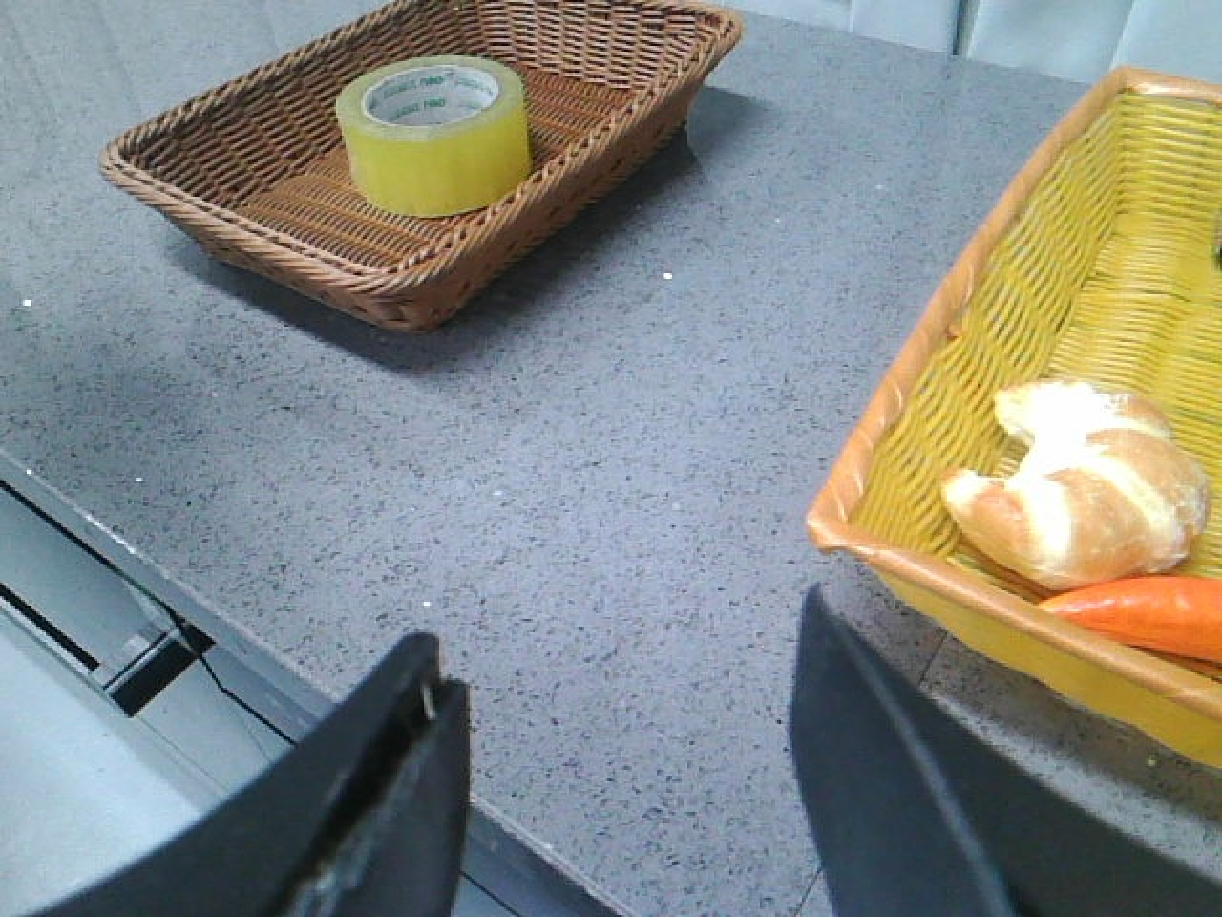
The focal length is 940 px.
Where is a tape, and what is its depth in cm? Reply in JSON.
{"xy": [468, 138], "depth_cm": 53.0}
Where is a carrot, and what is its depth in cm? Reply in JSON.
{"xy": [1156, 612], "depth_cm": 31.4}
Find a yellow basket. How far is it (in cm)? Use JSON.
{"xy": [1089, 277], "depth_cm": 48.7}
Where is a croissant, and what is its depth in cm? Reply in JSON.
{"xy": [1104, 501], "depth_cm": 32.5}
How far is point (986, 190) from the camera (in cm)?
57.4
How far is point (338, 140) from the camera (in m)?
0.63
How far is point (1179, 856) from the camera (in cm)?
29.7
